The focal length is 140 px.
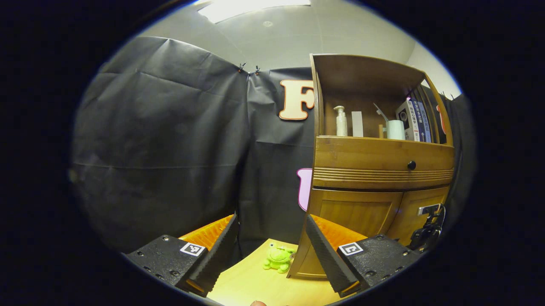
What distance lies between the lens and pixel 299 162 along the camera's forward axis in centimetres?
84.1

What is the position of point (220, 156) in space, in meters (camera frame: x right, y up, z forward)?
(-0.246, -0.010, 0.620)

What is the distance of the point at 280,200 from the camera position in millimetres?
875

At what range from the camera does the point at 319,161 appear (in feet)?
1.11

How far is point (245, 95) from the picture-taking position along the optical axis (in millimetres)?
851

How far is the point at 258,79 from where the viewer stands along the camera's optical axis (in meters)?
0.90

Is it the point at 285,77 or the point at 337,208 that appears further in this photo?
the point at 285,77

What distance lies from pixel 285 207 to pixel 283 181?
0.690 feet

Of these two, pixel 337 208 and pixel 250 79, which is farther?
pixel 250 79

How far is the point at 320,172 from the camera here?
13.23 inches

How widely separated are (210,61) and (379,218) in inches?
43.08

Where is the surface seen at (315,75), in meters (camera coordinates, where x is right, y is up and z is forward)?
(0.163, 0.338, 0.410)

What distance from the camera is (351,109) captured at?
65.2 centimetres

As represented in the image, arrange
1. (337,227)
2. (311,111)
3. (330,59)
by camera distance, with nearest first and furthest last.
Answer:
(337,227)
(330,59)
(311,111)

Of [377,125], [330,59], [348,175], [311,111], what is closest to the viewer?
[348,175]

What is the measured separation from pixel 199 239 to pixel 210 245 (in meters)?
0.01

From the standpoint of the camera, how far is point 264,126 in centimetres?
85.5

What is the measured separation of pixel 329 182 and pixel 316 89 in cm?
33.9

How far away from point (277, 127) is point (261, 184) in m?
0.44

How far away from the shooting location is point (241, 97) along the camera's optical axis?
810mm

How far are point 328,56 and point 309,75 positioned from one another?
0.44m

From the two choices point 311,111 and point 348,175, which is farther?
point 311,111

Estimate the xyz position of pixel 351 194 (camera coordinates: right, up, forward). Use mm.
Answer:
(205, -118, 298)
